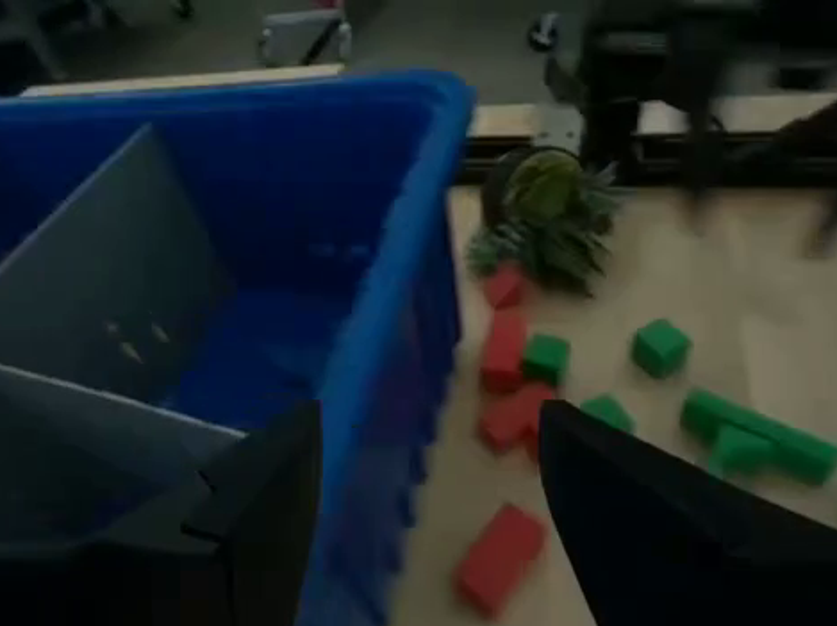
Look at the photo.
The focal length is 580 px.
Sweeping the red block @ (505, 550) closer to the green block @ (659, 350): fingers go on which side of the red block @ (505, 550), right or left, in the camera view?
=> Left.
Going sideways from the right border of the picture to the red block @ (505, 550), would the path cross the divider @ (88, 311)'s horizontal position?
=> No.
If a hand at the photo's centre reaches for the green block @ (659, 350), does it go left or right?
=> Right.
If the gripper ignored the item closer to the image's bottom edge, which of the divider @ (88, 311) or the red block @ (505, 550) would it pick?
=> The divider.
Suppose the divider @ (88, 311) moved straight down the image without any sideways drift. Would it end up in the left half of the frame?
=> Yes.
